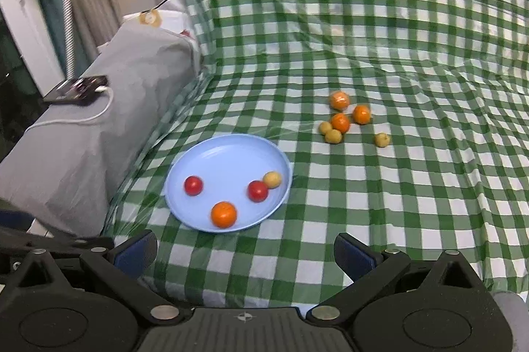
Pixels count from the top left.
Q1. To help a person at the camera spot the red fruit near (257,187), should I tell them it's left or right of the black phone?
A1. right

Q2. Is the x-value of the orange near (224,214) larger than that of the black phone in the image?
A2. yes

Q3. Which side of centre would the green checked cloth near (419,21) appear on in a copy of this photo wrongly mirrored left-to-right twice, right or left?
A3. right

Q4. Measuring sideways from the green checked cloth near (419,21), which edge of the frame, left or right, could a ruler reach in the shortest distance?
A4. right

